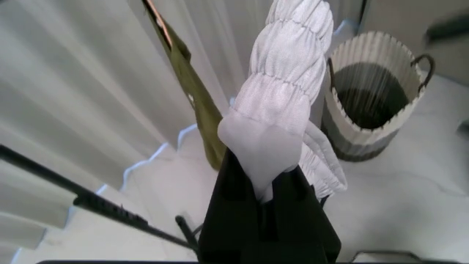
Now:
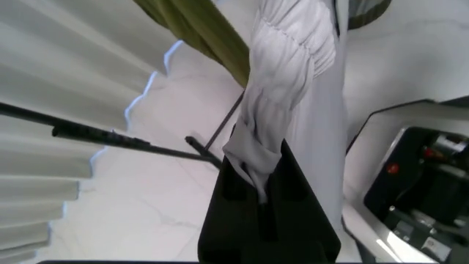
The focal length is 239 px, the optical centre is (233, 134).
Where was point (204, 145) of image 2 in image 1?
[192, 230]
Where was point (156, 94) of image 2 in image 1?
[161, 164]
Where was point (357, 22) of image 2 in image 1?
[354, 158]
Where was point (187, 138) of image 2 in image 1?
[177, 217]
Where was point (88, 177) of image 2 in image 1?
[61, 227]
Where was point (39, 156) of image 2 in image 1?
[25, 194]
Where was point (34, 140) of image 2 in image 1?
[30, 177]
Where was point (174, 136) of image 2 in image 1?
[166, 212]
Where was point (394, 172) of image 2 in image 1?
out of view
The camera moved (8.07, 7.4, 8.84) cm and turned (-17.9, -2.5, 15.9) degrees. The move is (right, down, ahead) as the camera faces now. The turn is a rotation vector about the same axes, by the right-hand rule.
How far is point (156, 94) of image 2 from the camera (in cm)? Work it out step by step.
Same point in image 1: (161, 164)
Lens distortion: small
With the camera's turn undone = (161, 164) rotated by (17.9, 2.5, -15.9) degrees = (173, 107)
Disparity in x = 173 - 156 = 17 px
Pixels from centre = 173 - 233 = -60 px
Depth = (focal length * move right - pixels from centre * move ahead) / disparity = (239 * 8.07 - (-60) * 8.84) / 17 = (1928.73 - (-530.4)) / 17 = 2459.13 / 17 = 144.7 cm
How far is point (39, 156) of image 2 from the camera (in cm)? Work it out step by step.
Same point in image 1: (25, 194)
Lens distortion: small
With the camera's turn undone = (25, 194) rotated by (17.9, 2.5, -15.9) degrees = (66, 166)
Disparity in x = 66 - 39 = 27 px
Pixels from centre = 66 - 233 = -167 px
Depth = (focal length * move right - pixels from centre * move ahead) / disparity = (239 * 8.07 - (-167) * 8.84) / 27 = (1928.73 - (-1476.28)) / 27 = 3405.01 / 27 = 126.1 cm
